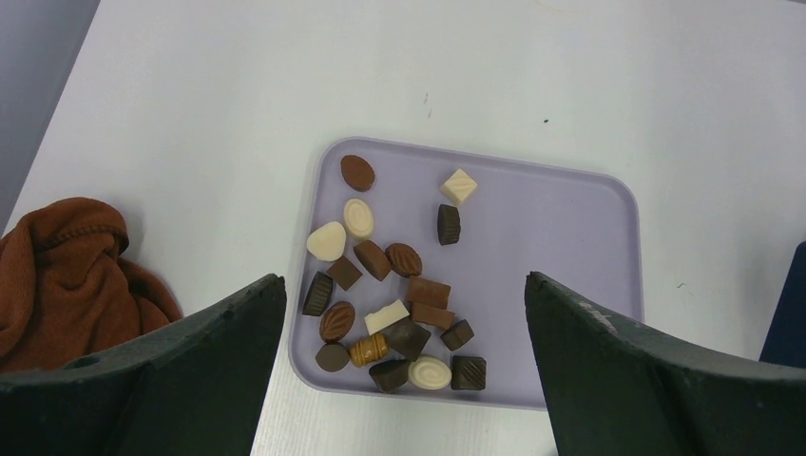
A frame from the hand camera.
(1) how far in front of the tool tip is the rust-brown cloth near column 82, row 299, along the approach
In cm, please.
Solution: 6.0 centimetres.
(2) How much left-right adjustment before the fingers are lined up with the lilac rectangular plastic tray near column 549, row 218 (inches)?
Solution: Right: 5.4 inches.
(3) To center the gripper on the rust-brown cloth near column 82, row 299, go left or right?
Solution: Left.
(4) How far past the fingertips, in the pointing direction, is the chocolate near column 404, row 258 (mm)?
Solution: 122 millimetres.
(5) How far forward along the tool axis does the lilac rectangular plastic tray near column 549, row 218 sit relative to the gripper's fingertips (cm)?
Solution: 17.7 centimetres.
